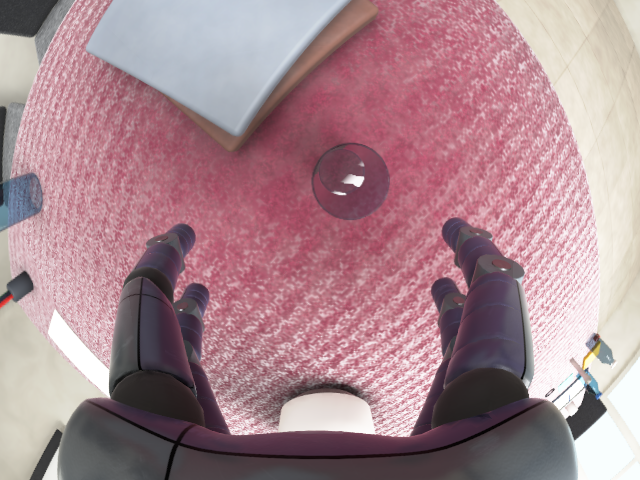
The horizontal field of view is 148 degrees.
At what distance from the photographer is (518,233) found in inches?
13.10

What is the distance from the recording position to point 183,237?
0.129 meters

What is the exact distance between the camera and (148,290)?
0.067 metres

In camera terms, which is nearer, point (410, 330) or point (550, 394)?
point (410, 330)

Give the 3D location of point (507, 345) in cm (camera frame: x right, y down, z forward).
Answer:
(4.3, 2.4, 4.1)

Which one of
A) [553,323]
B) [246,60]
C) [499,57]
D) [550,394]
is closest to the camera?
[246,60]

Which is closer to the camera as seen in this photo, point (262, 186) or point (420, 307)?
point (262, 186)

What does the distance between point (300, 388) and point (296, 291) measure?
25.6 centimetres

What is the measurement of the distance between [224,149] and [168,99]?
0.342 ft

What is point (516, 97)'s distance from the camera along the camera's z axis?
250 millimetres

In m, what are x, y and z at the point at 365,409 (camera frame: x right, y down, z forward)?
(0.092, 0.343, 0.412)

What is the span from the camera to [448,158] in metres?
0.292

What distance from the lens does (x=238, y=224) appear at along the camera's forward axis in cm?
32.4

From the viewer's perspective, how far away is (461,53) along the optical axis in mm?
233

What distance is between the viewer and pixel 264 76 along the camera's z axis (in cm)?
21.1

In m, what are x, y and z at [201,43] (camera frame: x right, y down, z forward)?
(-0.131, -0.218, 0.190)

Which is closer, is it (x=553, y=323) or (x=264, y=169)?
(x=264, y=169)

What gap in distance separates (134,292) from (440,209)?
349 millimetres

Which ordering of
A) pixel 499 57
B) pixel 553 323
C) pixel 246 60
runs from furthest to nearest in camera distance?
1. pixel 553 323
2. pixel 499 57
3. pixel 246 60

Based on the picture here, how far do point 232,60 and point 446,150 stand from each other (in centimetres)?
28.5

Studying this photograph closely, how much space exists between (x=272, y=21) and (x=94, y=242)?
46.9 cm

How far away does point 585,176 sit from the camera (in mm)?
288

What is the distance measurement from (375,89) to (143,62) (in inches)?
11.57
